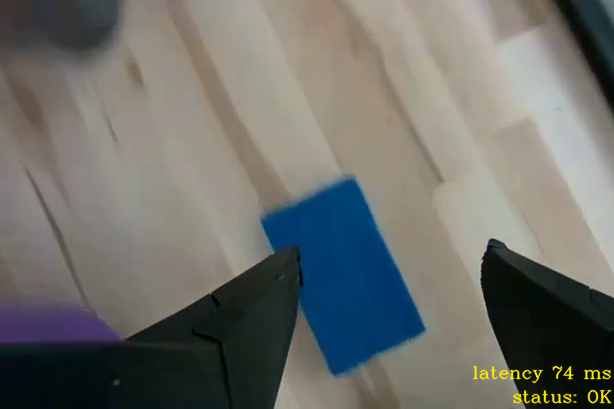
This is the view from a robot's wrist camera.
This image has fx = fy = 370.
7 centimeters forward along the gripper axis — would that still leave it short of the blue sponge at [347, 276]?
Yes.
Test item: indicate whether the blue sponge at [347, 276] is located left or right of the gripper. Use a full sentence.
Compared with the jaws, the blue sponge at [347, 276] is off to the left.
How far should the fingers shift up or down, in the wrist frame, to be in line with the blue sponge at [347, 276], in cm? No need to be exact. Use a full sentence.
For the arm to point straight at the blue sponge at [347, 276], its up/down shift in the gripper's own frame is 6 centimeters down.
